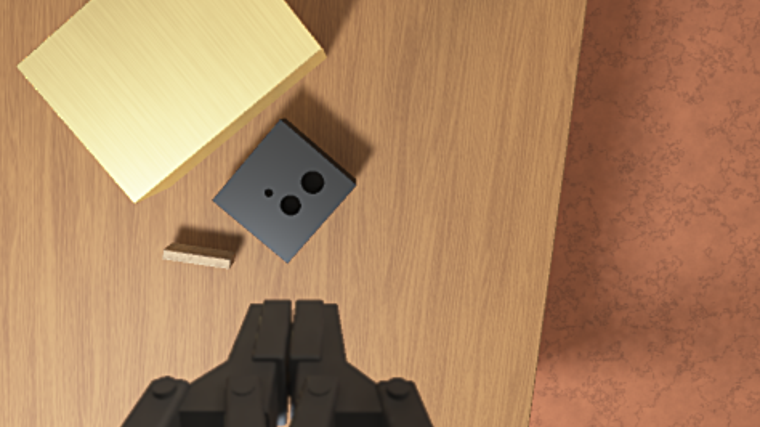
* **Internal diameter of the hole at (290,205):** 0.018 m
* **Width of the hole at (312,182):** 0.020 m
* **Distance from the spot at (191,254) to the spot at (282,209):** 0.093 m
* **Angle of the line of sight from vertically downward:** 12 degrees
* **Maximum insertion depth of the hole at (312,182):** 0.035 m
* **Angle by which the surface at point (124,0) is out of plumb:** 90 degrees
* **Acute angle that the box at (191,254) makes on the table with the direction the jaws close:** 8 degrees
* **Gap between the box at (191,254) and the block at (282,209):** 0.034 m
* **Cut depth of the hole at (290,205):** 0.031 m
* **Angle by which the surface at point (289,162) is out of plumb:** 90 degrees
